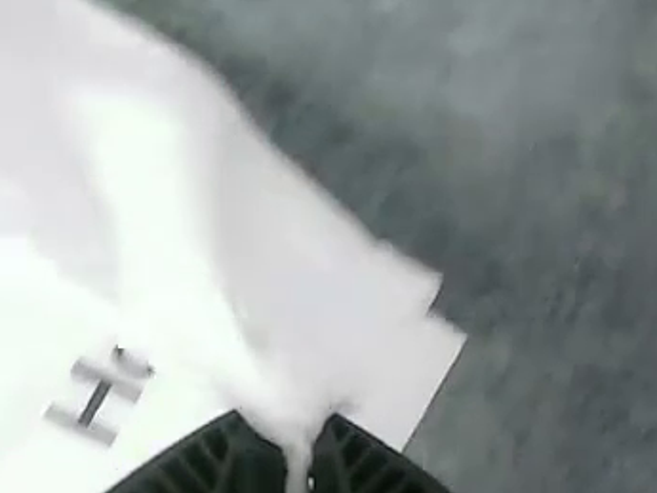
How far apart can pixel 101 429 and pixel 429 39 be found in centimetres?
13.6

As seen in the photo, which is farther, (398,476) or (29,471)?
(29,471)

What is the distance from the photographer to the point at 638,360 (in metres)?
0.249

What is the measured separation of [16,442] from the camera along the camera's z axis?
0.216 m

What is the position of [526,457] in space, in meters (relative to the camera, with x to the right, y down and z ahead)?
(0.057, 0.061, 0.242)

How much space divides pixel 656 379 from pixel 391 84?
0.116 meters

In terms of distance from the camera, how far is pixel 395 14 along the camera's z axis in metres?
0.240

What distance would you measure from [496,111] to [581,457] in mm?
103

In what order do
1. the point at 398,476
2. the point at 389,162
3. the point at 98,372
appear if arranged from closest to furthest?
the point at 398,476 < the point at 98,372 < the point at 389,162

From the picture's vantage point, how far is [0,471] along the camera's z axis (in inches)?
8.59

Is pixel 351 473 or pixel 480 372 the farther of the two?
pixel 480 372

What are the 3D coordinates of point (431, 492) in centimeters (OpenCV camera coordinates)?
(1.3, 3.1, 10.8)

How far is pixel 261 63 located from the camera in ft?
0.767

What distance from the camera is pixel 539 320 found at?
243 mm

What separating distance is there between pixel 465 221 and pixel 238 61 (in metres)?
0.076

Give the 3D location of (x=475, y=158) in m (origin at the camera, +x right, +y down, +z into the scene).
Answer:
(0.041, -0.025, 0.241)

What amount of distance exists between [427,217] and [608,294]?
0.059 meters

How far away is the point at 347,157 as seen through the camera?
0.237m

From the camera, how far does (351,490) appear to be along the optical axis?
110 millimetres

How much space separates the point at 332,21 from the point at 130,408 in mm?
116

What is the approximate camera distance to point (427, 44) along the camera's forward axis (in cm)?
24.1

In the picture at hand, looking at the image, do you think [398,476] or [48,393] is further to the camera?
[48,393]

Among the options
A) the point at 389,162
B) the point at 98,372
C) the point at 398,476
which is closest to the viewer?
the point at 398,476
